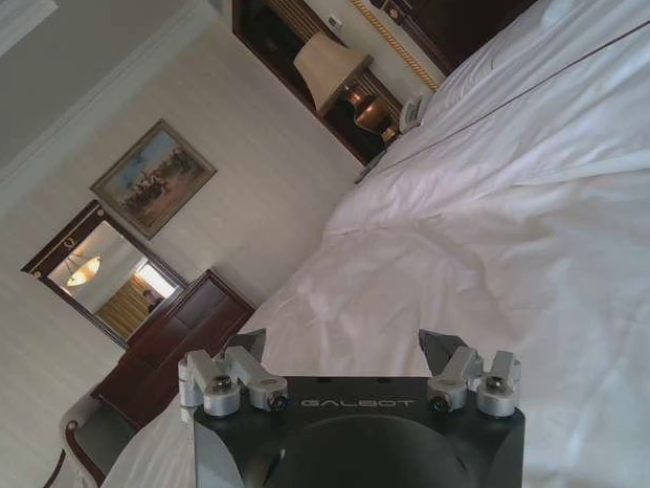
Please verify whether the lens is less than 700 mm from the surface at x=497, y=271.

Yep.

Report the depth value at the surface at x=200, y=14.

342.4 cm.

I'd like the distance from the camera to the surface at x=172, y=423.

114.0 cm.

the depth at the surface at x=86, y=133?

322.0 cm.

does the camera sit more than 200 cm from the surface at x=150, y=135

Yep.

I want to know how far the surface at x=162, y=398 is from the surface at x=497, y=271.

298.0 cm.

